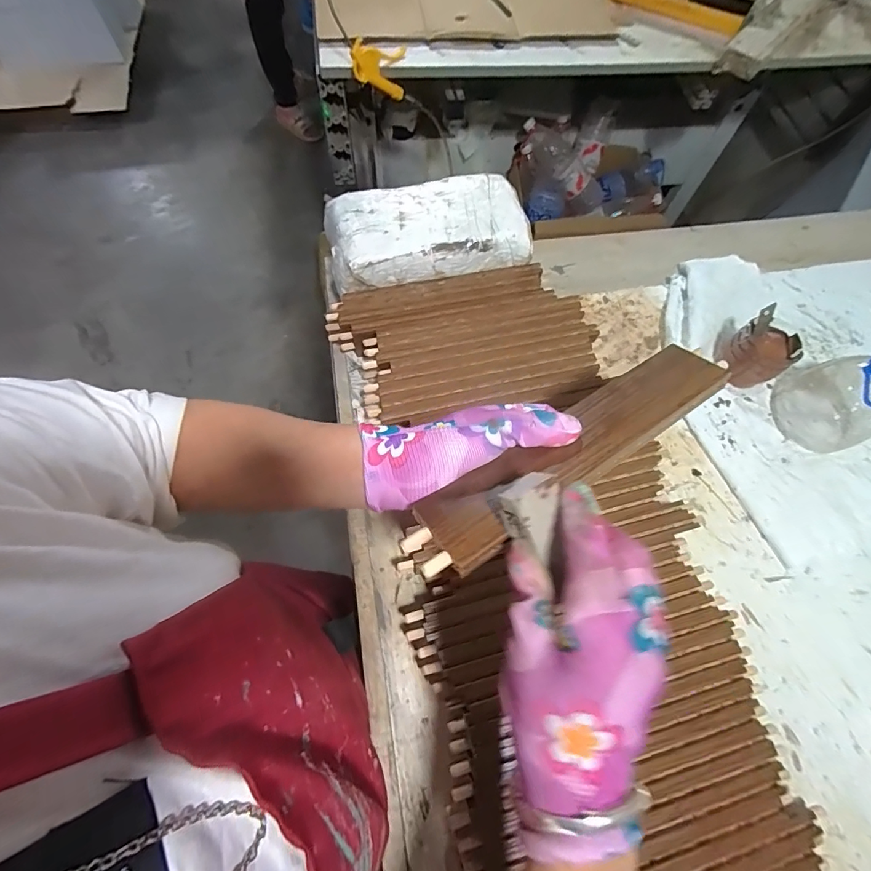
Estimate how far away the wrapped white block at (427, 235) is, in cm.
53.7
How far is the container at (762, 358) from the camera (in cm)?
53.6
